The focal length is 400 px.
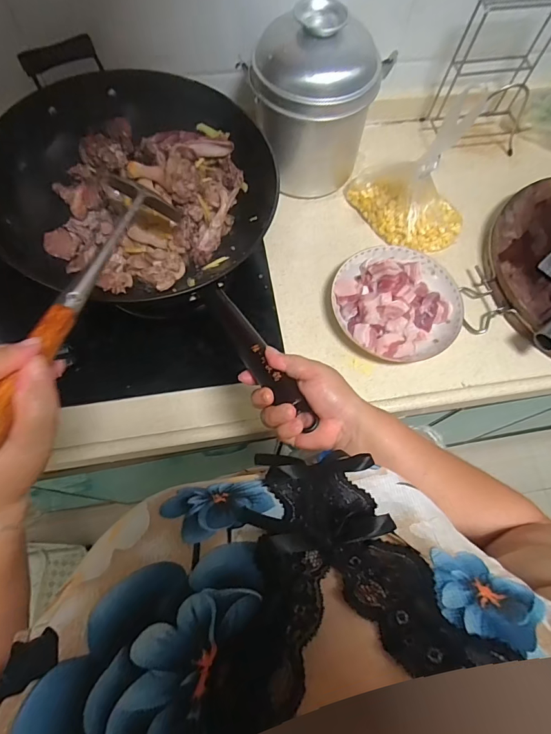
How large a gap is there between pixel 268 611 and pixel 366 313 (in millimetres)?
474

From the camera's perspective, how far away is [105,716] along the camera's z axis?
0.17 metres

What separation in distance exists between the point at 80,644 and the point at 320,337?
19.68 inches

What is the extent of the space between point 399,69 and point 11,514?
90.3 cm

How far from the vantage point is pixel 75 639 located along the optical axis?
19.7cm

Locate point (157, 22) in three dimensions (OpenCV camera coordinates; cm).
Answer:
(-19.6, -57.3, 66.8)

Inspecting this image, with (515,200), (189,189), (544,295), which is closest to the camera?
(189,189)

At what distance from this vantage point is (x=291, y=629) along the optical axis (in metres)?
0.20

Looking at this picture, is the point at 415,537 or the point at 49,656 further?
the point at 415,537

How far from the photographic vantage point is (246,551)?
9.49 inches

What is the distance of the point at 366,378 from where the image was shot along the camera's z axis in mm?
610

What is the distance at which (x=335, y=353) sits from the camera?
24.47 inches

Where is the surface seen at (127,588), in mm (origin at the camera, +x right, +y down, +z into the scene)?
(-82, 122, 222)

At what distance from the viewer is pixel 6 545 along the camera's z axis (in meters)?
0.26

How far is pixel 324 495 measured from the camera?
0.28 m

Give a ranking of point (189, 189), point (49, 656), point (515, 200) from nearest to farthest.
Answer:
1. point (49, 656)
2. point (189, 189)
3. point (515, 200)

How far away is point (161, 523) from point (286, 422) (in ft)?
0.50

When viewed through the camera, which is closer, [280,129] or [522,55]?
[280,129]

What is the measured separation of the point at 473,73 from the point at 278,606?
43.25 inches

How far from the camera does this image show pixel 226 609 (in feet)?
0.68

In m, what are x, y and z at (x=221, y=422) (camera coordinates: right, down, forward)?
(-0.076, 0.077, 0.565)

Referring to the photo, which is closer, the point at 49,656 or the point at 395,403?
the point at 49,656

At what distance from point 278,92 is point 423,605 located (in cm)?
63.5
